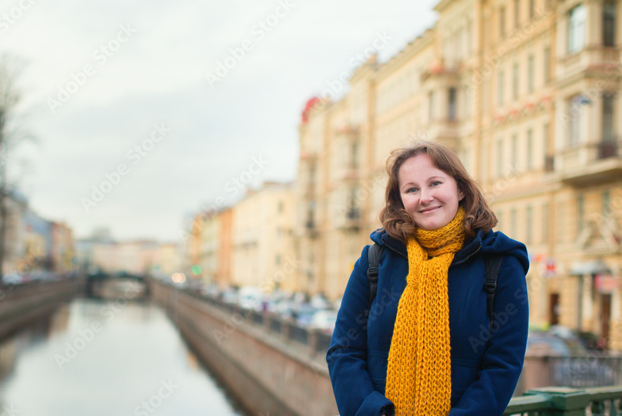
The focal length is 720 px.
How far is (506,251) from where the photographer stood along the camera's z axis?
9.43 ft

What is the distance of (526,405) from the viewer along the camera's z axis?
429cm

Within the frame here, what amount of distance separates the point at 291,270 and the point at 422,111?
36976mm

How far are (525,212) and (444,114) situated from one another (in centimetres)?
844

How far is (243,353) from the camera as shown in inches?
1307

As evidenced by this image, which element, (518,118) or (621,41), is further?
(518,118)

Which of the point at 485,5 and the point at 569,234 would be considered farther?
the point at 485,5

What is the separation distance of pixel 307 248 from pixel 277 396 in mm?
42357

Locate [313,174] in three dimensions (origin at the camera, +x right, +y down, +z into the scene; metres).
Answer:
(0.22, -3.26, 69.11)

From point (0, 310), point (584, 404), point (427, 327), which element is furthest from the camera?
point (0, 310)

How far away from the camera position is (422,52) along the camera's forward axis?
145 ft

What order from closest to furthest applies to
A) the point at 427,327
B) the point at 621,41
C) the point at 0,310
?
the point at 427,327
the point at 621,41
the point at 0,310

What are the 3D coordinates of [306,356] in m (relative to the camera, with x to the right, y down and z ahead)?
(-0.14, 4.44, 21.55)

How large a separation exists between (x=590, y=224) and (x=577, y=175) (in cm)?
189

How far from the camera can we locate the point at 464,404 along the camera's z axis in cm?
268

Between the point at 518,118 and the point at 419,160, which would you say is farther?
the point at 518,118

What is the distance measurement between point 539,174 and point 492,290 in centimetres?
2899

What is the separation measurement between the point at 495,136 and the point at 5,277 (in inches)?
2165

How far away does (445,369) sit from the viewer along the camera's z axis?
2720 millimetres

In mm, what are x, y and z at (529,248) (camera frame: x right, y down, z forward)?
(9255, 1692, 30670)

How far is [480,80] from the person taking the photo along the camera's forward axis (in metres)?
35.3

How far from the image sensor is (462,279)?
2.86 m

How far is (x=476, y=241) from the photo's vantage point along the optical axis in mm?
2862
